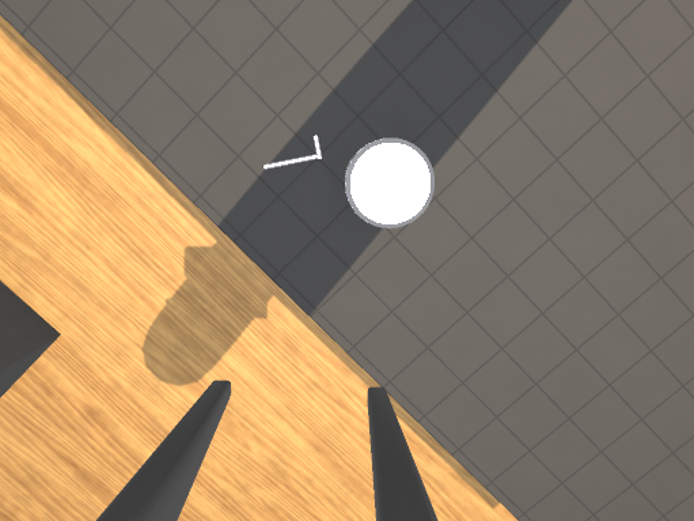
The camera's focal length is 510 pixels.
What's the z-distance of the can seen at column 389, row 182 from the camera?
(A) 73.5 centimetres
(B) 128.8 centimetres
(C) 41.9 centimetres
C
Checking: how far is the surface at column 211, row 343 from my camera right now?
(A) 137.6 centimetres
(B) 39.0 centimetres
(C) 258.5 centimetres
(D) 73.3 centimetres
A
How far apart, point to point, are the can seen at column 389, row 182 and the hex key seen at column 298, row 159?
(A) 7.8 centimetres
(B) 23.6 centimetres
(C) 13.6 centimetres
(D) 41.0 centimetres
C
